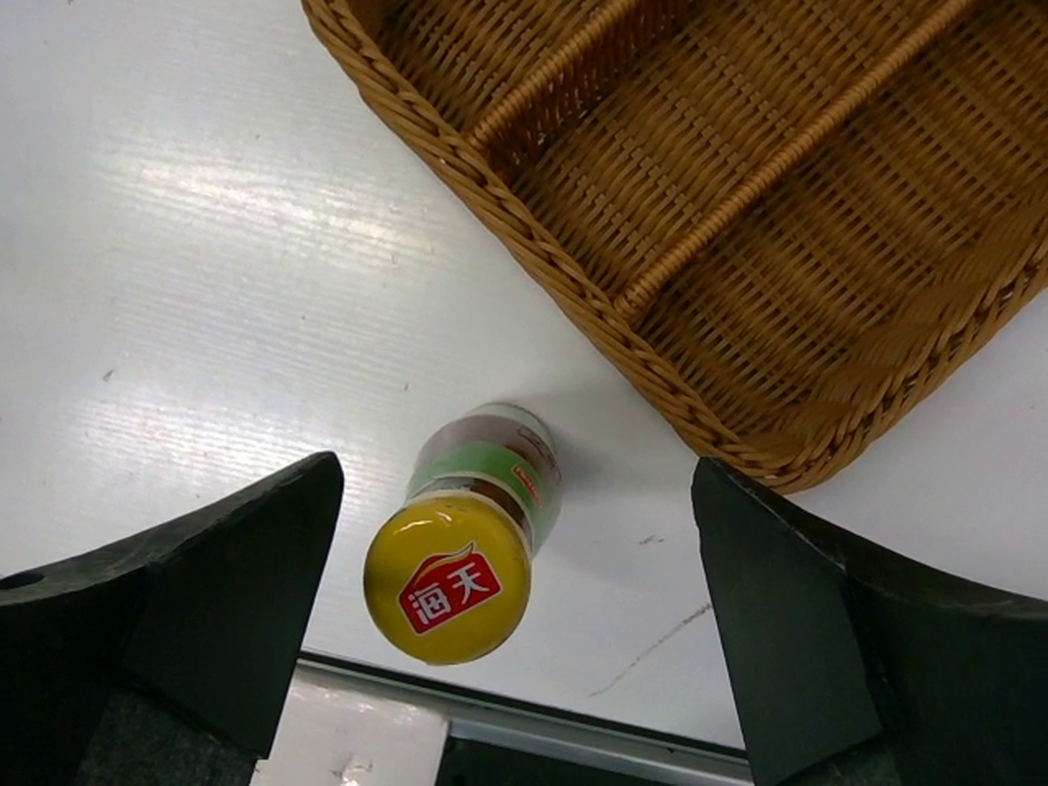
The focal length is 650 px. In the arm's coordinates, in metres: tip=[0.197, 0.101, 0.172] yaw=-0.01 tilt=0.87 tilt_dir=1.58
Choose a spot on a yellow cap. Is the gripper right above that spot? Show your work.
Yellow cap: pixel (449, 564)
Where the gripper would land: (519, 459)
Error right in the image ≈ -0.011 m
Error up in the image ≈ -0.015 m
Image right, in the arm's axes = (cos(yaw), sin(yaw)) = (cos(-0.01), sin(-0.01)) = (1.000, -0.010)
Image up, in the arm's axes = (-sin(yaw), cos(yaw)) = (0.010, 1.000)
Move = error right × image right + error up × image up = -0.011 × (1.000, -0.010) + (-0.015) × (0.010, 1.000) = (-0.011, -0.015) m
Target = tip + move = (0.197, 0.101) + (-0.011, -0.015) = (0.186, 0.086) m
Distance to move = √((-0.011)² + (-0.015)²) = 0.019 m
Lined up (within 0.02 m)? 0.019 < 0.02, so yes
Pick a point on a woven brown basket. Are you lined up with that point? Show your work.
Woven brown basket: pixel (780, 200)
Where the gripper would land: (519, 459)
Error right in the image ≈ 0.114 m
Error up in the image ≈ 0.107 m
Image right, in the arm's axes = (cos(yaw), sin(yaw)) = (cos(-0.01), sin(-0.01)) = (1.000, -0.010)
Image up, in the arm's axes = (-sin(yaw), cos(yaw)) = (0.010, 1.000)
Move = error right × image right + error up × image up = 0.114 × (1.000, -0.010) + 0.107 × (0.010, 1.000) = (0.115, 0.106) m
Target = tip + move = (0.197, 0.101) + (0.115, 0.106) = (0.312, 0.207) m
Distance to move = √(0.115² + 0.106²) = 0.156 m
Lined up (within 0.02 m)? 0.156 ≥ 0.02, so no
